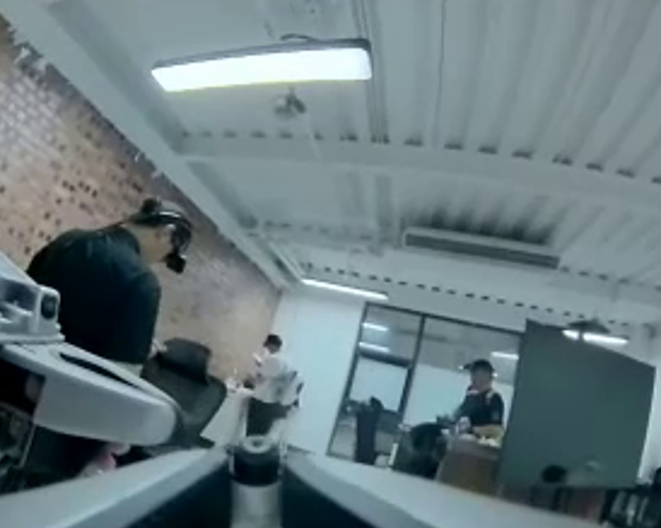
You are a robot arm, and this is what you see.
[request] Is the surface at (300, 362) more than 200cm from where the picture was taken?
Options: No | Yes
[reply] Yes
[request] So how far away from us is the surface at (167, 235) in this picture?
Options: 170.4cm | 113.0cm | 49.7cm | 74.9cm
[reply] 113.0cm
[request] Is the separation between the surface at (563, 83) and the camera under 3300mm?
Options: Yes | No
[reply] Yes
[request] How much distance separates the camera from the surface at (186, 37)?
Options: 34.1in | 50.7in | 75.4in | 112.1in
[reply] 75.4in
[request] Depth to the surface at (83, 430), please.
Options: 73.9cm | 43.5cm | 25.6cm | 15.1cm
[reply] 15.1cm
